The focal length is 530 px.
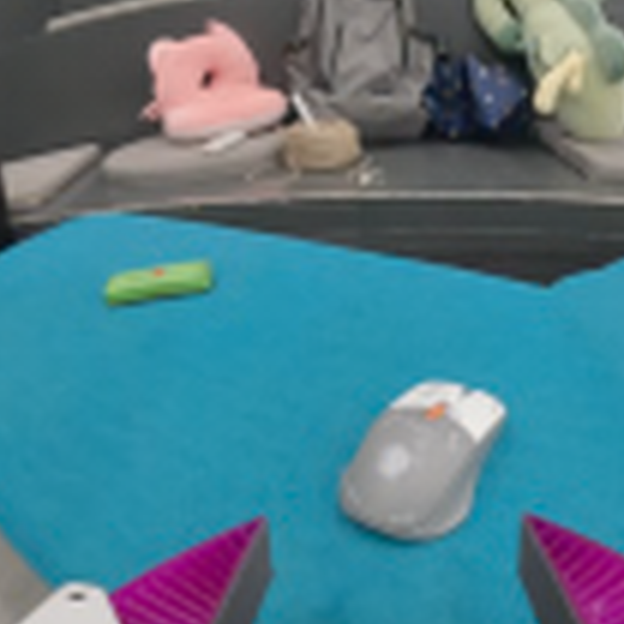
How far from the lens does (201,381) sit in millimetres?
386

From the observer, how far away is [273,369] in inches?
15.51

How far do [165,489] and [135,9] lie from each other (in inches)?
52.88

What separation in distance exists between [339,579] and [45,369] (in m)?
0.319

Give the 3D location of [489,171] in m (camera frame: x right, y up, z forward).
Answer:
(0.328, 0.271, 0.931)

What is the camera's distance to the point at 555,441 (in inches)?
11.66

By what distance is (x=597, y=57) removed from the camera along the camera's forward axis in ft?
2.864

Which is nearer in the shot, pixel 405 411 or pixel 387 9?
pixel 405 411

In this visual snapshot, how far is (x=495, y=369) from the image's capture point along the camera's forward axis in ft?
1.218

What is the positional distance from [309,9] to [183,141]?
41.0 cm

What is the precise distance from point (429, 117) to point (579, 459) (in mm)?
1023

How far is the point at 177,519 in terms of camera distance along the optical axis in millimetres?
270

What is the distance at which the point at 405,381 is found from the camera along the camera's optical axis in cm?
36.8

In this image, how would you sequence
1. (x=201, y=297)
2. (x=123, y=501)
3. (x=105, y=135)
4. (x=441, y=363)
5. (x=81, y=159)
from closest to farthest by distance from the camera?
(x=123, y=501) → (x=441, y=363) → (x=201, y=297) → (x=81, y=159) → (x=105, y=135)

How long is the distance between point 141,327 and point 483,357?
0.300m

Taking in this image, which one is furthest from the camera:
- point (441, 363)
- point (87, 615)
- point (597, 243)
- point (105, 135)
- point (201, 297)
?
point (105, 135)

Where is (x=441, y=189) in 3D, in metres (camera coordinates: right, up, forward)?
(0.204, 0.201, 0.817)

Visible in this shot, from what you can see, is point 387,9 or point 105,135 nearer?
point 387,9

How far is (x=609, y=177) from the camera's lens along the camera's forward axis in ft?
2.820

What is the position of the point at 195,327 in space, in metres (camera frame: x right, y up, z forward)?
(-0.105, -0.013, 0.459)

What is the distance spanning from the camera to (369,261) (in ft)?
1.880

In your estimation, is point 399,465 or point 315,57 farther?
point 315,57

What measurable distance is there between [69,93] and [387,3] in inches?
35.14
